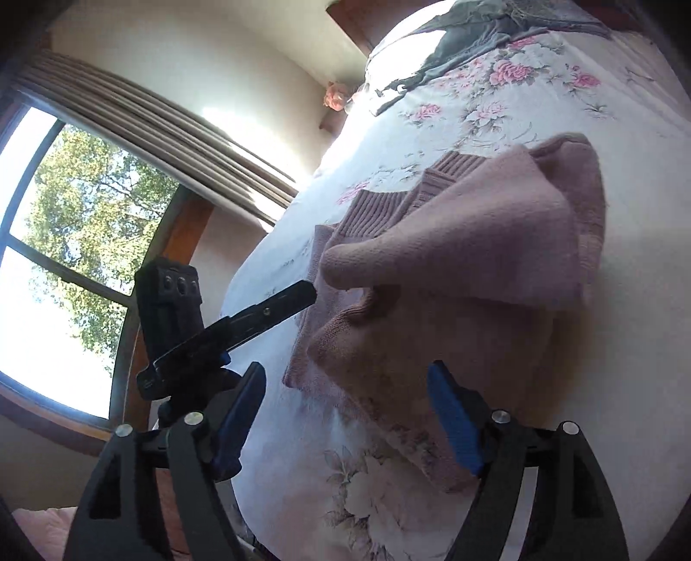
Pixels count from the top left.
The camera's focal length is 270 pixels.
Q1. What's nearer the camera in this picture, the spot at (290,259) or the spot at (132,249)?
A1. the spot at (290,259)

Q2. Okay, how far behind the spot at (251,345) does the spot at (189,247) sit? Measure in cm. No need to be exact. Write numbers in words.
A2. sixty-one centimetres

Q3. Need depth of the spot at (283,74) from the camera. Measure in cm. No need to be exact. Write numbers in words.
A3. one hundred thirty-two centimetres

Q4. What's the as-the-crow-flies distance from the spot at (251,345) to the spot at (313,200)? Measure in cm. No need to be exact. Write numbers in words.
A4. forty-seven centimetres

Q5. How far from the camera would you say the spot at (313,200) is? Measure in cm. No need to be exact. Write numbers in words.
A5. seventy-four centimetres

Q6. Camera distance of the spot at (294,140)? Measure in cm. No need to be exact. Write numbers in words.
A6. one hundred forty-five centimetres

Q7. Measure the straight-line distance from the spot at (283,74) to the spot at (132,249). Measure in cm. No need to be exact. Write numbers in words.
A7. one hundred forty-seven centimetres

